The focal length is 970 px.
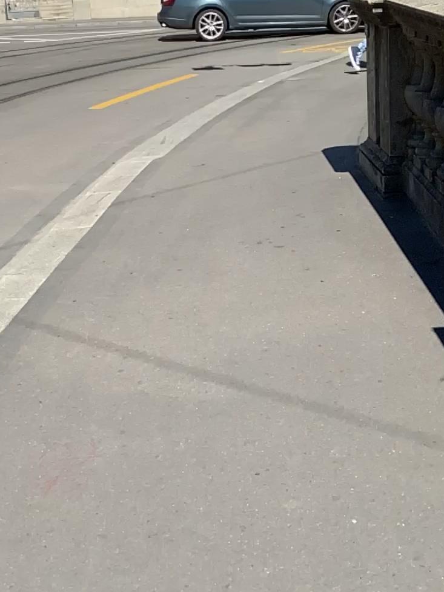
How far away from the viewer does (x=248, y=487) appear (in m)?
2.61

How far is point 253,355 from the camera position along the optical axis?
3434 millimetres

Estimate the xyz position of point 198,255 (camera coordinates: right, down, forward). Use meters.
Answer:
(-0.11, -0.19, 4.52)

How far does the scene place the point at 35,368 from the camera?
3.46 meters

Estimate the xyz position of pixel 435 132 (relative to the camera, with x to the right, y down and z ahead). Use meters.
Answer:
(1.00, -0.76, 4.50)

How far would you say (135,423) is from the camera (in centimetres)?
301

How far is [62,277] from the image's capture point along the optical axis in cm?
433

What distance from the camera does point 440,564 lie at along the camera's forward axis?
2.23 metres

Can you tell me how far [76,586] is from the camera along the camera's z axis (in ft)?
7.44

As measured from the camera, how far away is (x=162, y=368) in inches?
134

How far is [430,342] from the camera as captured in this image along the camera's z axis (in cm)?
345
